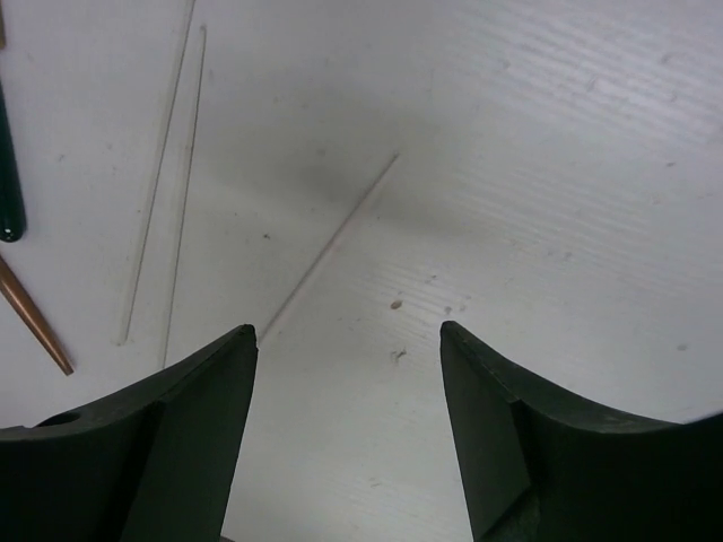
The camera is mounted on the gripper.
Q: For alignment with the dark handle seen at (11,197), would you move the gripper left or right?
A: Left
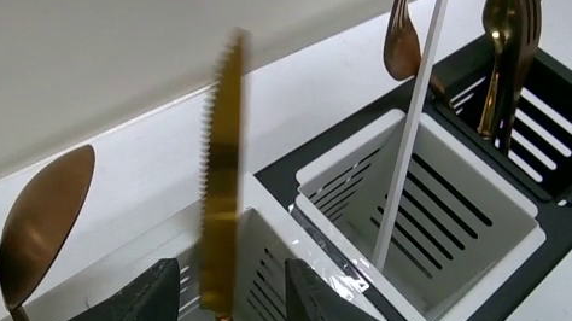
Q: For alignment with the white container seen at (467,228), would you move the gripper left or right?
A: Right
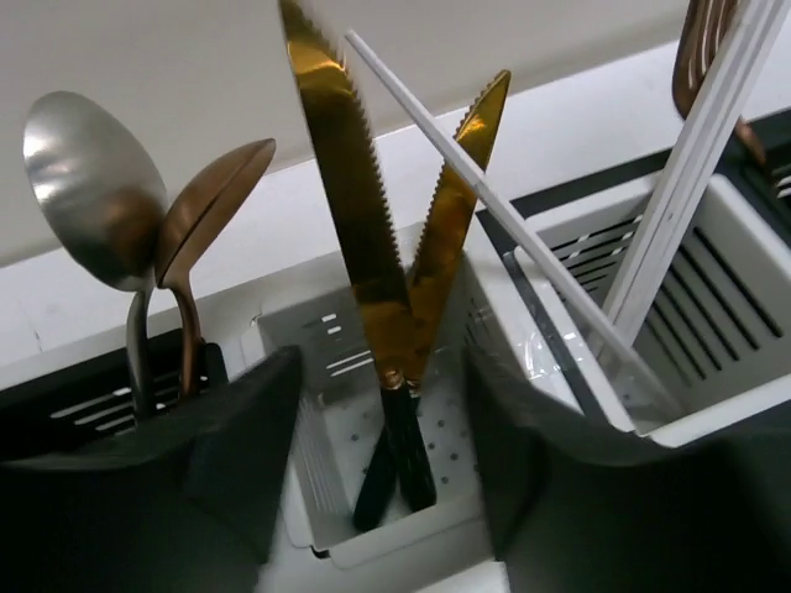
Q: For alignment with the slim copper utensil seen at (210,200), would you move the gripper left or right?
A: Left
